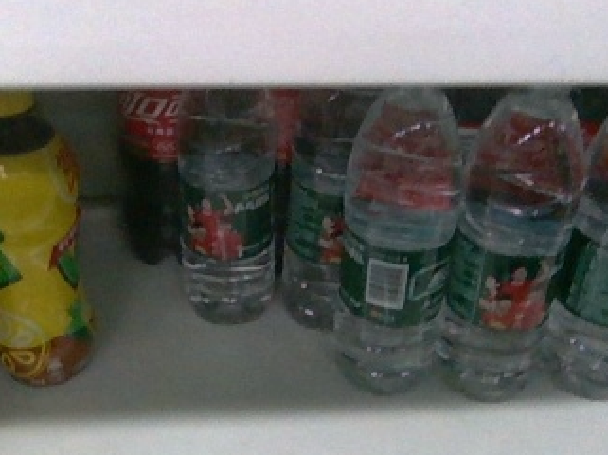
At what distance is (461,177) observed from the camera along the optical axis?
0.420 metres

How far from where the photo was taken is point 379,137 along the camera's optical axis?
16.04 inches

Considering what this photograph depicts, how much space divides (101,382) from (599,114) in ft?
1.115

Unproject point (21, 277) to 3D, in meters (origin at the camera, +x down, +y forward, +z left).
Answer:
(0.029, 0.422, 0.160)

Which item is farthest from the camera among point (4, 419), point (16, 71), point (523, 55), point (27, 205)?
point (4, 419)

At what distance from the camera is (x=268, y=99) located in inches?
18.15

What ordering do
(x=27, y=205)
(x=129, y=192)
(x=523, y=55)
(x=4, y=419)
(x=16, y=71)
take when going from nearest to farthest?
1. (x=16, y=71)
2. (x=523, y=55)
3. (x=27, y=205)
4. (x=4, y=419)
5. (x=129, y=192)

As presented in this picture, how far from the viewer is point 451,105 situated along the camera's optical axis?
1.424 feet

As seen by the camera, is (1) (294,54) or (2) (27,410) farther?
(2) (27,410)

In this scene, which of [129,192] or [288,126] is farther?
[129,192]

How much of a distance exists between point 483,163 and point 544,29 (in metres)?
0.195

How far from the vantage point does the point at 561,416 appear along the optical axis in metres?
0.488

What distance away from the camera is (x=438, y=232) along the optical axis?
0.425 m

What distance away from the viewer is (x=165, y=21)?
20.5 centimetres

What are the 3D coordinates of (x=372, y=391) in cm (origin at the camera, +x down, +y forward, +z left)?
(10.3, 48.9, -4.1)

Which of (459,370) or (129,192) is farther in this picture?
(129,192)

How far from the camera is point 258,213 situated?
489 mm

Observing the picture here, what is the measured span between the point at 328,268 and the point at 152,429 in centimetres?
14.9

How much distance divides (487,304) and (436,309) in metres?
0.030

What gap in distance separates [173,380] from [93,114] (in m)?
0.226

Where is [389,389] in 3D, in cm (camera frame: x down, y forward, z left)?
(10.1, 48.7, -5.2)

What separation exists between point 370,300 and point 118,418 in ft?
0.552

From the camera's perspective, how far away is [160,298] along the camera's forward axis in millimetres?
554
